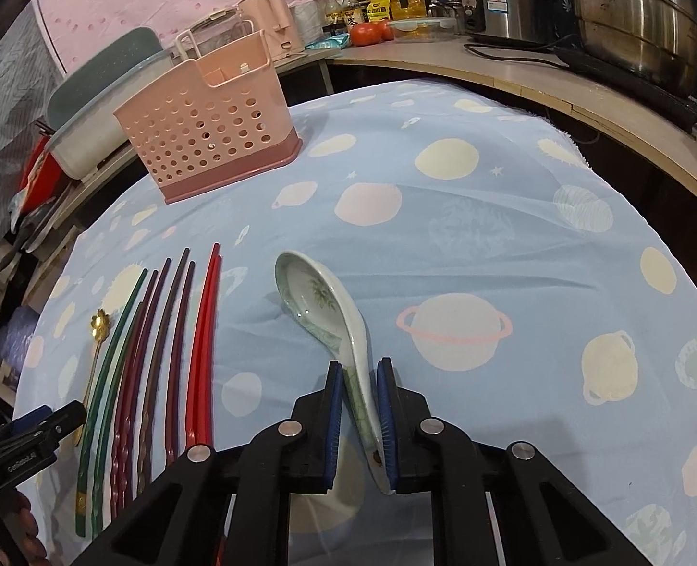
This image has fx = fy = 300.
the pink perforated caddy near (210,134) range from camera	0.25 m
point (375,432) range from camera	0.10 m
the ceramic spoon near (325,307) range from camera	0.15 m
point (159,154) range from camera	0.27 m
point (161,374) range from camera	0.15 m
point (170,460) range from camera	0.11 m
